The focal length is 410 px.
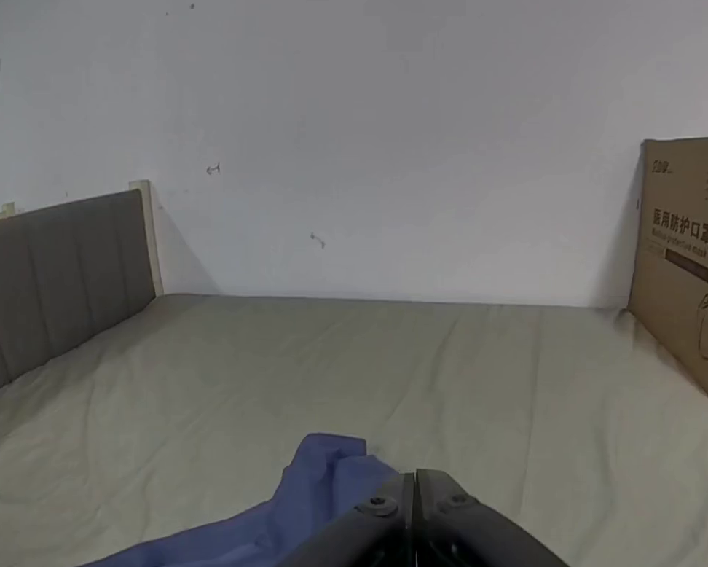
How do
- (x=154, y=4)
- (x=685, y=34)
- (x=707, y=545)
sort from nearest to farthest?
(x=707, y=545) < (x=685, y=34) < (x=154, y=4)

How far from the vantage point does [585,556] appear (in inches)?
12.75

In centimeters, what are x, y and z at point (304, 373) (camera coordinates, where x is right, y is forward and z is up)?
(-9.7, 78.1, -17.1)

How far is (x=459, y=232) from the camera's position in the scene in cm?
110.4

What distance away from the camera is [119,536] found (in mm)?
390

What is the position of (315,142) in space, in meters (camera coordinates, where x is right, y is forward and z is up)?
(-0.115, 1.127, 0.394)

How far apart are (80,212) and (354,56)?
0.855m

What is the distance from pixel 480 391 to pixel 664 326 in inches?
21.07

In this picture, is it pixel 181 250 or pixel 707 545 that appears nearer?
pixel 707 545

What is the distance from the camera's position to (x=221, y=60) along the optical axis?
3.655ft

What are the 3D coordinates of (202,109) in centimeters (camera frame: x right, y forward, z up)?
(-48.0, 117.1, 53.0)

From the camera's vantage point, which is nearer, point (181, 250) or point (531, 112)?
point (531, 112)

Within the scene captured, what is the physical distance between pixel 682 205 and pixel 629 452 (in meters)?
0.609

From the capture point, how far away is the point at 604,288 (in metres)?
1.049

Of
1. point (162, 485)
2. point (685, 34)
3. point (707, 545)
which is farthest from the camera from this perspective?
point (685, 34)

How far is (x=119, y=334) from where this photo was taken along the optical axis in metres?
1.007

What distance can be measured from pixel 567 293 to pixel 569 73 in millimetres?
624

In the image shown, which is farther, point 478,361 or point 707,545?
point 478,361

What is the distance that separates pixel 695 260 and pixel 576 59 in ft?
2.024

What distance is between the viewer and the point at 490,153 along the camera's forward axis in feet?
3.367

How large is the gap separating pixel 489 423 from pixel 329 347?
403 millimetres

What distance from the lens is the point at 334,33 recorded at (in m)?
1.025

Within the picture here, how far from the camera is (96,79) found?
1217 millimetres
